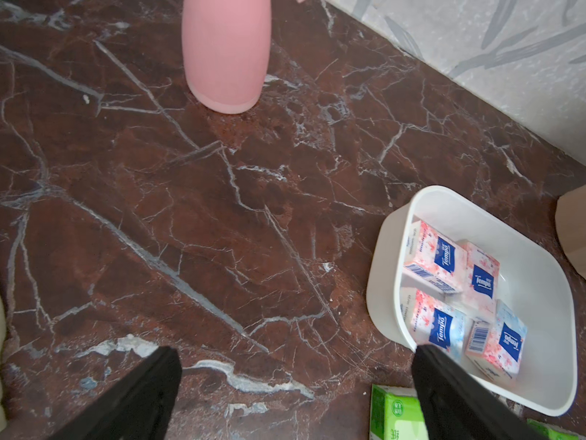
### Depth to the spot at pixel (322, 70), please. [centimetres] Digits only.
33.2

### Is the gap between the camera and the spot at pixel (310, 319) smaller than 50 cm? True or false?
True.

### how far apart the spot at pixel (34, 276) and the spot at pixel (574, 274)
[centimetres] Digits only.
70.8

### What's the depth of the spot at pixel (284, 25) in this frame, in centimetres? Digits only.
33.0

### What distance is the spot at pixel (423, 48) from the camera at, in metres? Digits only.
0.424

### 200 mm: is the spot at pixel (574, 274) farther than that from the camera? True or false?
True.

